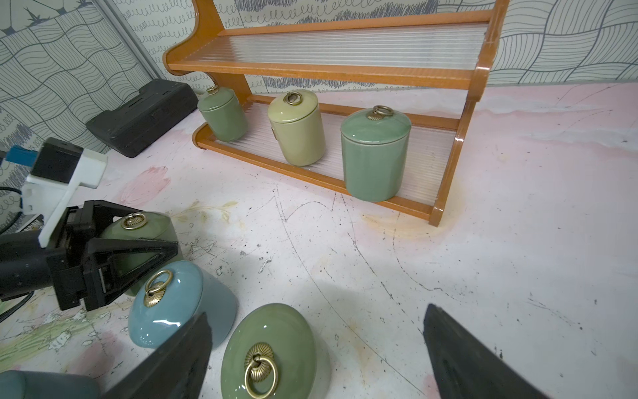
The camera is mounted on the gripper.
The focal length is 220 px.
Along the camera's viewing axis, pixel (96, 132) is 557 mm out.
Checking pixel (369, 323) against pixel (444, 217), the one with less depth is pixel (369, 323).
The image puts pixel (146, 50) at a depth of 678 mm.
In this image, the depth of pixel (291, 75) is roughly 274 mm.
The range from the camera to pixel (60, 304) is 216 mm.
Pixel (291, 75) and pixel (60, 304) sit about 326 mm from each other.
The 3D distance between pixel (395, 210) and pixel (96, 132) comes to 725 mm.
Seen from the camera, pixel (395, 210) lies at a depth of 288 mm.
